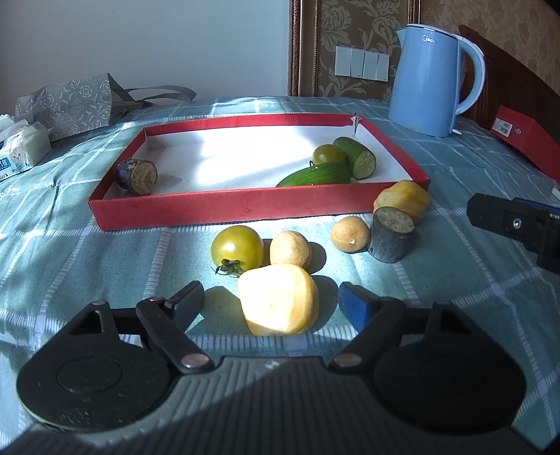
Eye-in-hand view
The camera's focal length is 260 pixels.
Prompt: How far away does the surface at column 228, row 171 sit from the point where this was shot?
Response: about 27.8 cm

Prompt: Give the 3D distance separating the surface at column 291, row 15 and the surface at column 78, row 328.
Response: about 73.5 cm

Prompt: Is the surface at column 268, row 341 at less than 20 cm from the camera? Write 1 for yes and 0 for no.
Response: 1

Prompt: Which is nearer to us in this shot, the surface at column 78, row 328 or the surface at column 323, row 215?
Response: the surface at column 78, row 328

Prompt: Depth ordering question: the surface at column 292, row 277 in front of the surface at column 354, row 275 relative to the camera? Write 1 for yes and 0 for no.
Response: 1

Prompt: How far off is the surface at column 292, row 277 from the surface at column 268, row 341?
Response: about 4.0 cm

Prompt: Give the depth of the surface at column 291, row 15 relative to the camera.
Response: about 51.6 cm

